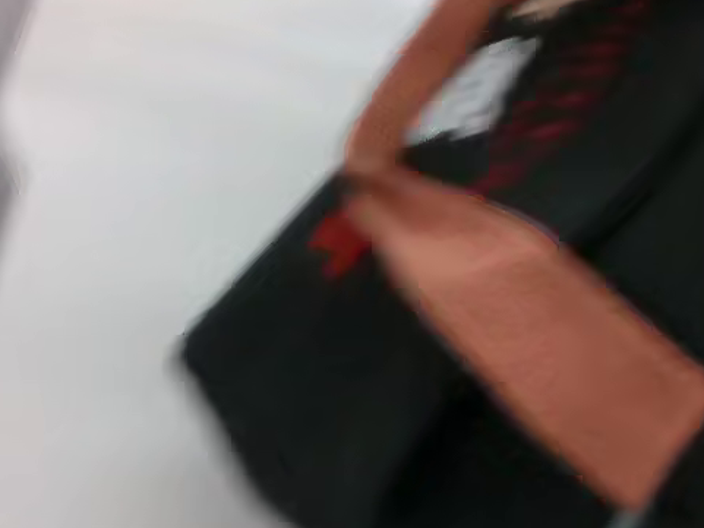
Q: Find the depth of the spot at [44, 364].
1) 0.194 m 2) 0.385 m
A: 2)
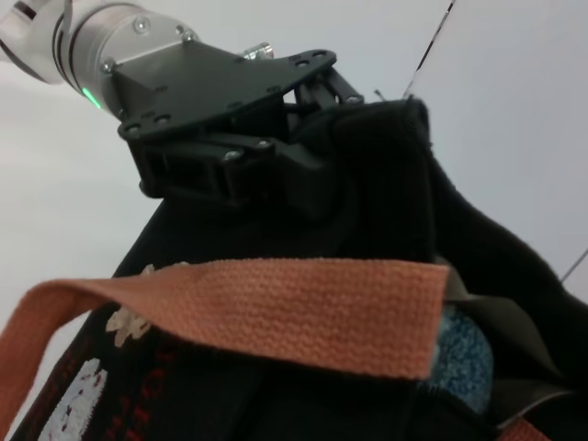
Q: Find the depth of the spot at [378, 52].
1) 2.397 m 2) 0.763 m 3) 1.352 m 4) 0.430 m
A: 2)
